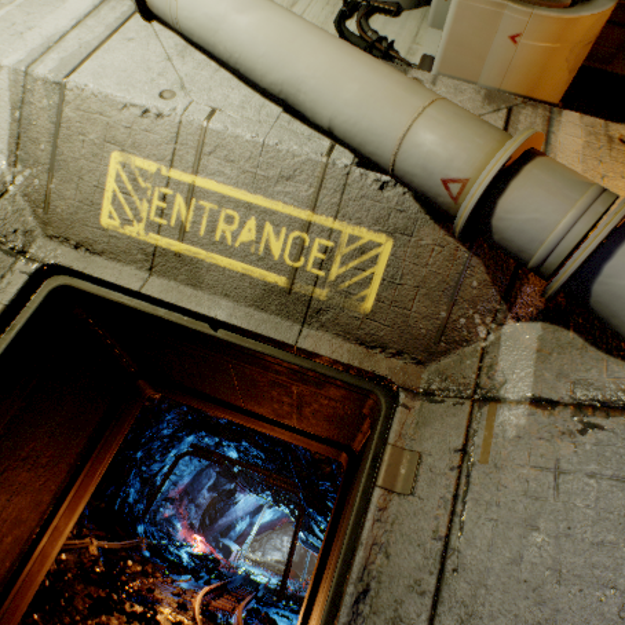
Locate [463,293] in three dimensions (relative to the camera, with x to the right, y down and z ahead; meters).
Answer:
(0.71, -0.08, 2.04)

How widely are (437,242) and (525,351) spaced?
2.03ft

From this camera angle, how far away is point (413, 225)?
79.7 inches

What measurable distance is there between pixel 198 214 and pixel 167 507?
20157 mm

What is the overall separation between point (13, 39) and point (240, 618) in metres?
9.08

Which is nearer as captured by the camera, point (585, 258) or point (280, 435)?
point (585, 258)

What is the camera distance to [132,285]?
2.30m

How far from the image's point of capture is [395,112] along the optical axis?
67.2 inches

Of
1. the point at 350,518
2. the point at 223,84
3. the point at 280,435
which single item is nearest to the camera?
the point at 350,518

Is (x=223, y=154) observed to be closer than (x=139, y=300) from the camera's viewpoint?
Yes

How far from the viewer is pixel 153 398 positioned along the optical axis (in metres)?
9.84

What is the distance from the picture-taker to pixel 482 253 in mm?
1988

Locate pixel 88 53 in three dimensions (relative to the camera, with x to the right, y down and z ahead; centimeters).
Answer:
(-116, -135, 235)

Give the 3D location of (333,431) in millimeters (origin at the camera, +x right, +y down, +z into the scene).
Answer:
(163, 883, 3238)

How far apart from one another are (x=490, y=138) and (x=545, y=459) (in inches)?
47.1

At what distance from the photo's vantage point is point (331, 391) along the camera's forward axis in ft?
7.88

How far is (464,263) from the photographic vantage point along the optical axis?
2.01 meters

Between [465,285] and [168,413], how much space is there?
40.6ft

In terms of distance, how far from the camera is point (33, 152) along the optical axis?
2.34 m

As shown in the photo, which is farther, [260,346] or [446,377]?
[260,346]

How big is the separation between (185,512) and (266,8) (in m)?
23.2

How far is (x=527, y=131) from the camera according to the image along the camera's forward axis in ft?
5.03

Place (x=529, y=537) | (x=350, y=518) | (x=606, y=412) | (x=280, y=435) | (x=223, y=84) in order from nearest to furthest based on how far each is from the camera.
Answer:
1. (x=529, y=537)
2. (x=606, y=412)
3. (x=350, y=518)
4. (x=223, y=84)
5. (x=280, y=435)
